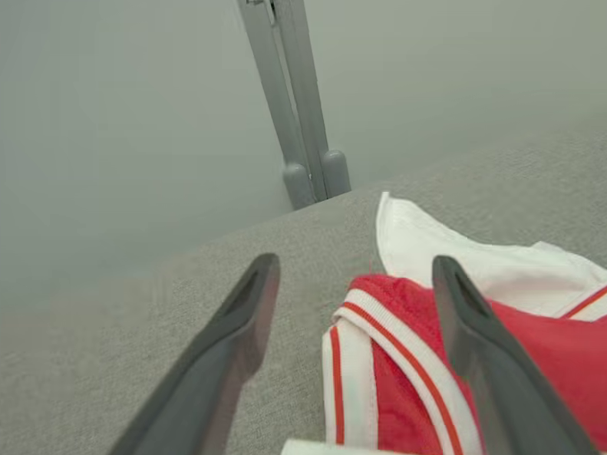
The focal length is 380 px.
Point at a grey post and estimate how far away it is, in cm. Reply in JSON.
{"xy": [295, 98], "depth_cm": 53.5}
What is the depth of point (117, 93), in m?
0.44
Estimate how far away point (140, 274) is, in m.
0.29
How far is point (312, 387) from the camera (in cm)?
19.2
